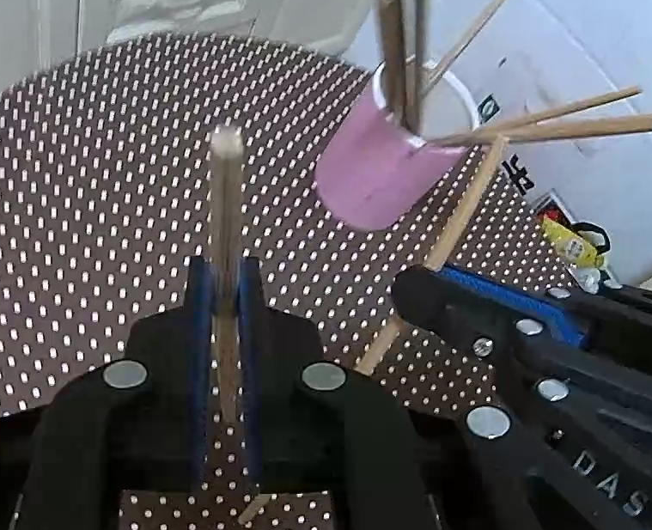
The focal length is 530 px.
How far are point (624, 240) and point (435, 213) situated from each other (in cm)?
86.2

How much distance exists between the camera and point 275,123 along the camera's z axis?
1.350 feet

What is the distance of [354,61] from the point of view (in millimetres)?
1414

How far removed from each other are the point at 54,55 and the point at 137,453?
853mm

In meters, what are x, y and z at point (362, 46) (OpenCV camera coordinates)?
(0.114, -0.587, 1.364)

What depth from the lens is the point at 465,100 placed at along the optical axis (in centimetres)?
34.6

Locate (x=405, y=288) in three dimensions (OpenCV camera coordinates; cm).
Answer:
(2.5, 0.8, 16.5)

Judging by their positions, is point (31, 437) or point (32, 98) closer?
point (31, 437)

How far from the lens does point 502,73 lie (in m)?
0.95

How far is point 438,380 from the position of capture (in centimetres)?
37.6

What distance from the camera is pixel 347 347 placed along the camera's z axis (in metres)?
0.36

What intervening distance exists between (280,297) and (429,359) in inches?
4.70

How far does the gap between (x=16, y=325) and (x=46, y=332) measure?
1.9 centimetres

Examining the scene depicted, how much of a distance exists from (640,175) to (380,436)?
113.1 centimetres

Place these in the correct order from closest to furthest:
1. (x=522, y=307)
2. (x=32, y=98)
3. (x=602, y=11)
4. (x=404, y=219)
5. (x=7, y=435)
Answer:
(x=7, y=435)
(x=522, y=307)
(x=32, y=98)
(x=404, y=219)
(x=602, y=11)

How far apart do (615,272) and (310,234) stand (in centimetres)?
101.8

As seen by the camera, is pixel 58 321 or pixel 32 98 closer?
pixel 58 321

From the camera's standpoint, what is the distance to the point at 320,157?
39.8 cm

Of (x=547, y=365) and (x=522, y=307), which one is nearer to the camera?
(x=547, y=365)

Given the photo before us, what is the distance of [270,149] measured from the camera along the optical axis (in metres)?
0.40

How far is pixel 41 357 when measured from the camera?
0.28 metres

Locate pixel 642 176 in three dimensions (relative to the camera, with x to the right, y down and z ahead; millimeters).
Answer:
(677, -139, 968)

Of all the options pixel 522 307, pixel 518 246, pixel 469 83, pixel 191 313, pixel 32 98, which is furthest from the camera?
pixel 469 83
